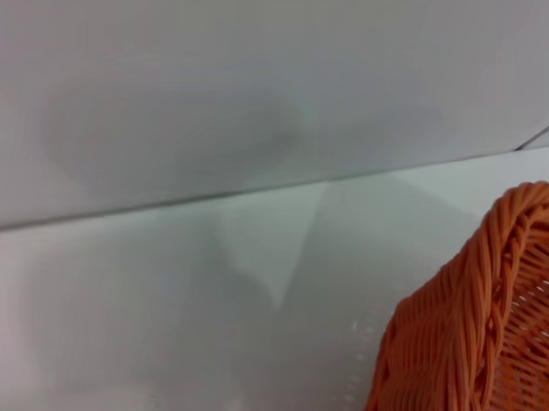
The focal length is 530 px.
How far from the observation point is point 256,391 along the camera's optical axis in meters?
0.283

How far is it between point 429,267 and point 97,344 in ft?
0.651

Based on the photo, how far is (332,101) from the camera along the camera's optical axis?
0.818 ft

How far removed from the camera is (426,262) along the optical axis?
1.091 ft

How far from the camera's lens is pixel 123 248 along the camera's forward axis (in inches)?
11.92

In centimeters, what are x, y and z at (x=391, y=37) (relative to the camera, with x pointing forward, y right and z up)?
(21.2, 4.6, 6.7)

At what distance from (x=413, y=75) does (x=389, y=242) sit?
11.9cm

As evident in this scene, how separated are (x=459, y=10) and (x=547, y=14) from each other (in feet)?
0.161

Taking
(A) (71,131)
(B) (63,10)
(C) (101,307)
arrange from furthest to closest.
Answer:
(C) (101,307) > (A) (71,131) > (B) (63,10)

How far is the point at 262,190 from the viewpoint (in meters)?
0.329

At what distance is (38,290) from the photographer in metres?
0.288

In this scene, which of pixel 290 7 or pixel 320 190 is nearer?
pixel 290 7

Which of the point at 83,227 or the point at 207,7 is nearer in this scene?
the point at 207,7

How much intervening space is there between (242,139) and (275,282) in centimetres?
9.2

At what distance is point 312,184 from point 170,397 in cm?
15.1

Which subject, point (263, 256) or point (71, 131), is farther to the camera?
point (263, 256)

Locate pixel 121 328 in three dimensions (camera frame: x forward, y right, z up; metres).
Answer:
(0.286, -0.082, -0.066)

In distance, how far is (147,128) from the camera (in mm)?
229

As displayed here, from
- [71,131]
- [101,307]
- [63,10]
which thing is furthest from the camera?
[101,307]

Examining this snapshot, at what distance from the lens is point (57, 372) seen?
273mm

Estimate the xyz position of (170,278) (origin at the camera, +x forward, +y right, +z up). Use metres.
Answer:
(0.300, -0.059, -0.041)

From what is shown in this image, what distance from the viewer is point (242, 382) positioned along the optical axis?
0.284m

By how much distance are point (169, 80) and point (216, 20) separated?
3.6 centimetres
